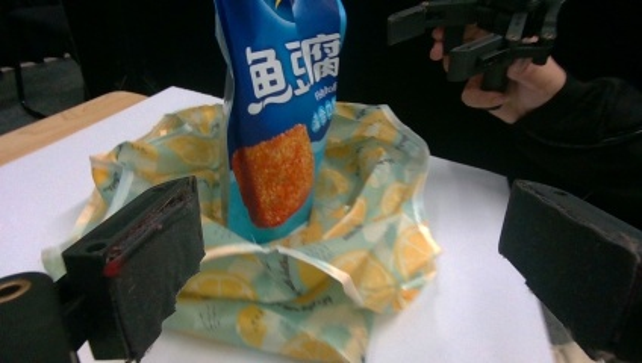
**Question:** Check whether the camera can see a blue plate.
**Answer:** Nope.

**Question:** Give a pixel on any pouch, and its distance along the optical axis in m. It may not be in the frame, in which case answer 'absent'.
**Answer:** (279, 114), 0.219 meters

